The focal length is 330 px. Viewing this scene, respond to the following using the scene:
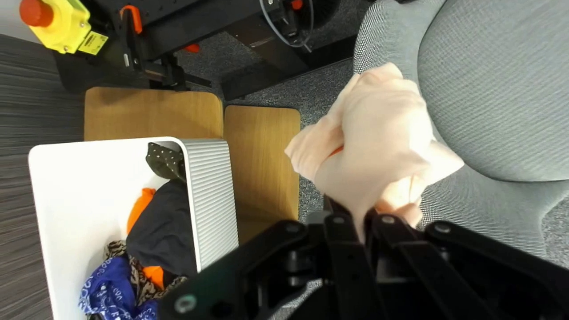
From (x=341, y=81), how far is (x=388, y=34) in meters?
0.766

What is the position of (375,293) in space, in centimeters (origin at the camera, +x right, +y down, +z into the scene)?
(2.2, 3.2, 8.1)

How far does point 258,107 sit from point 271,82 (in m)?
0.122

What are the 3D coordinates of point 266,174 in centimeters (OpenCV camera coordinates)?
(-7.6, 5.1, 128.1)

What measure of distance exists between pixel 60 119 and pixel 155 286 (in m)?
0.483

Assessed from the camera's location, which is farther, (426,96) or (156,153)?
(426,96)

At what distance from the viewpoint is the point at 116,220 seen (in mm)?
677

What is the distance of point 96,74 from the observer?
54.4 cm

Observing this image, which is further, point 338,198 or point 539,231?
point 539,231

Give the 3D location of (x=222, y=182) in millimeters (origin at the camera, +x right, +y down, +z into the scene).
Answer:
(-108, 35, 550)

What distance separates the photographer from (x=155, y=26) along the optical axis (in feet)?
1.647

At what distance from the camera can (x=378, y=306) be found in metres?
0.075

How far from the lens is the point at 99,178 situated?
0.643m

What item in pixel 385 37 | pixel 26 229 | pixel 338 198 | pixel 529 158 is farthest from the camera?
pixel 26 229

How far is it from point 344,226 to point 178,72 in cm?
53.2

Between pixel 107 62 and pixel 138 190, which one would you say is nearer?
pixel 107 62

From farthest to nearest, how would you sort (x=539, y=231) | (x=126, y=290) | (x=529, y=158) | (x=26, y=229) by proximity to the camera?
(x=26, y=229), (x=529, y=158), (x=126, y=290), (x=539, y=231)

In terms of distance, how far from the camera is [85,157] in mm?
614

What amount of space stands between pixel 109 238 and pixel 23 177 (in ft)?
0.770

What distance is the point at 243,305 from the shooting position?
8.7 cm

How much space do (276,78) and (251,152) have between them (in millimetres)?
305

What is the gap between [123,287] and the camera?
587mm

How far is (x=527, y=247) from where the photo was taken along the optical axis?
0.426m
